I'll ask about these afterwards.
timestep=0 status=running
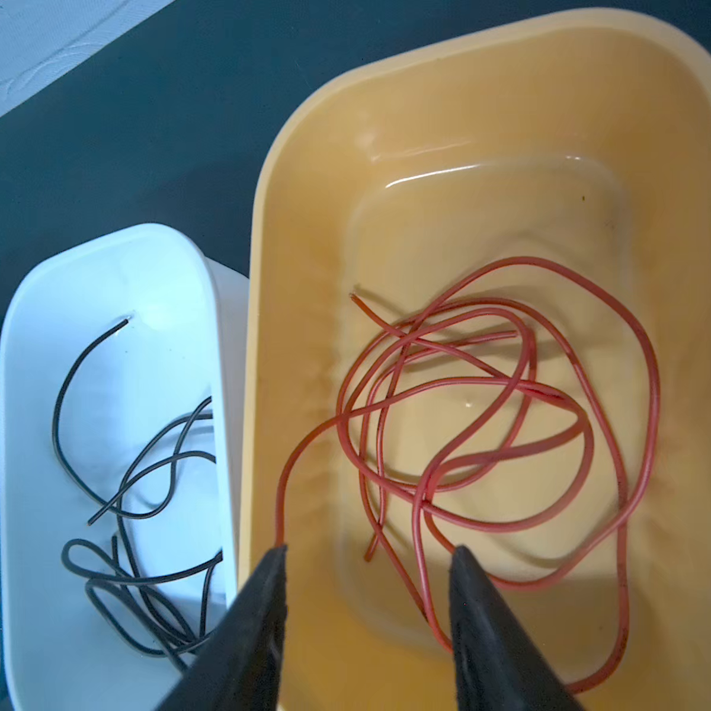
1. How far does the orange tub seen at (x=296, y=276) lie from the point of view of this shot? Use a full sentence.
In camera coordinates, the orange tub seen at (x=296, y=276) has a depth of 18.0 centimeters.
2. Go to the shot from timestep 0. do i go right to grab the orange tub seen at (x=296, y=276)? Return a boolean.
false
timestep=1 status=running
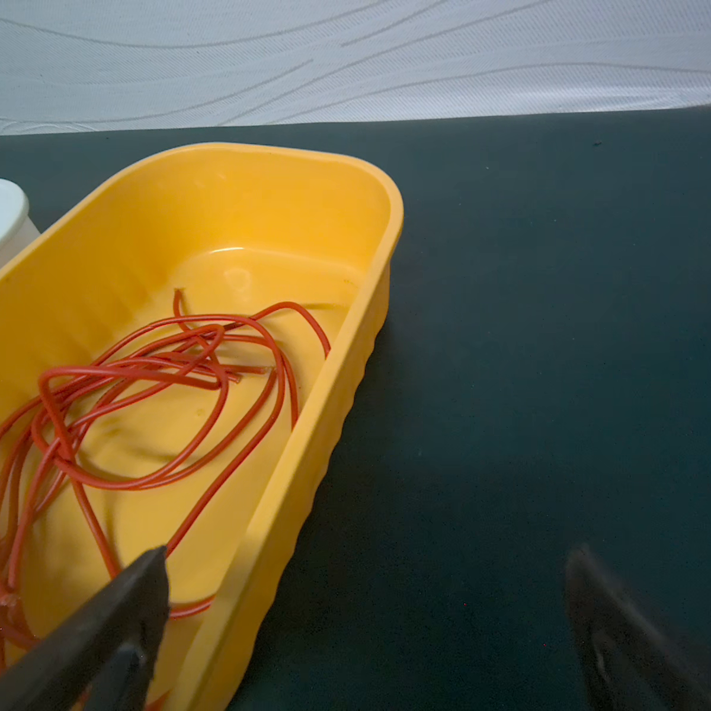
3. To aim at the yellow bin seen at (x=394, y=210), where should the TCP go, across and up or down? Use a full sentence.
The in-plane displacement between the gripper axis and the yellow bin seen at (x=394, y=210) amounts to 1.4 centimeters to the right and 5.8 centimeters up.
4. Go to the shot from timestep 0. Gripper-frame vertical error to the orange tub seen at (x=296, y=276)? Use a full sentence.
In the eye-in-hand camera, the up/down gap between the gripper's aim and the orange tub seen at (x=296, y=276) is 3.1 centimeters up.
